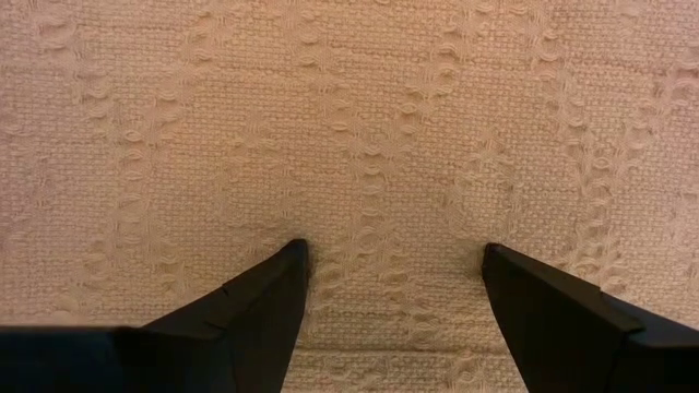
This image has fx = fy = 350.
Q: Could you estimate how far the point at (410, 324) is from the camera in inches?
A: 4.4 inches
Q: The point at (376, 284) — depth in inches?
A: 4.3 inches
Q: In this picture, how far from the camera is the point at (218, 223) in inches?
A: 4.1 inches
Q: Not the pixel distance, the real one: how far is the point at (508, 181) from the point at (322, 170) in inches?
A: 2.2 inches
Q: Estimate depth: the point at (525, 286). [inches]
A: 3.2 inches
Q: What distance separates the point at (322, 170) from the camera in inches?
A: 4.1 inches
